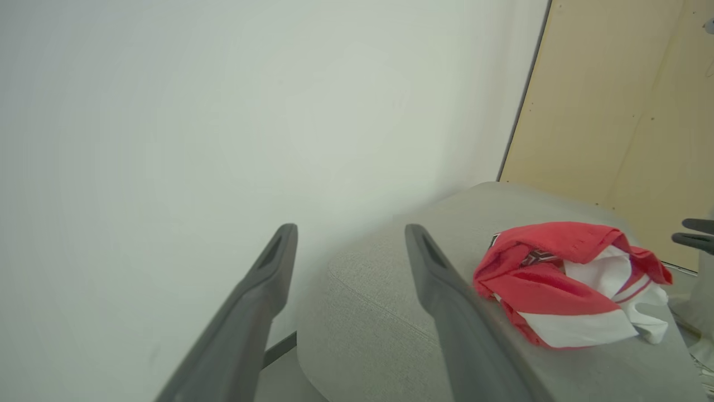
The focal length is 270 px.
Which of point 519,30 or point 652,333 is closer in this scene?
point 652,333

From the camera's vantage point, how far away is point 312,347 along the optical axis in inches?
17.15

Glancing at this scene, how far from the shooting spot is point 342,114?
1.721 feet

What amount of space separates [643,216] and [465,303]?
1.23 meters

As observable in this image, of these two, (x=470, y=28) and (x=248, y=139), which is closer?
(x=248, y=139)

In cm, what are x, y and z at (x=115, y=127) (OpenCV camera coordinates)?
(-26.0, -7.3, 28.2)

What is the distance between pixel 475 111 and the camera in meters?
1.02

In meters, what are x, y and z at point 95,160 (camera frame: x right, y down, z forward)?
(-0.279, -0.037, 0.277)

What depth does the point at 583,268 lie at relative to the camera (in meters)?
0.30

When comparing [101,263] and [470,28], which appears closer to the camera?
[101,263]

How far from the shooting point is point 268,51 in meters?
0.38

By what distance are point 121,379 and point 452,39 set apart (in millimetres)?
975

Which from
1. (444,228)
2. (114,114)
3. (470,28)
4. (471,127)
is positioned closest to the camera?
(114,114)

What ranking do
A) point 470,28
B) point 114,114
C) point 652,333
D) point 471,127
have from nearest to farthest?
point 114,114
point 652,333
point 470,28
point 471,127

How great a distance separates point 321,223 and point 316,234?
2.8 cm

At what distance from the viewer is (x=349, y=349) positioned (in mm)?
383

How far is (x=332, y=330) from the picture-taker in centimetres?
40.4

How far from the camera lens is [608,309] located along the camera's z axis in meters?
0.26

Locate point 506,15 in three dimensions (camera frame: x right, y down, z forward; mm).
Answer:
(541, -650, 955)

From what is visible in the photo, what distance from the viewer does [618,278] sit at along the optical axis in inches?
11.39

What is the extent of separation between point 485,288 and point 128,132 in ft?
1.53

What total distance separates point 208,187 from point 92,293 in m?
0.18

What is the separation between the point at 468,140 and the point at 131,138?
1.04m
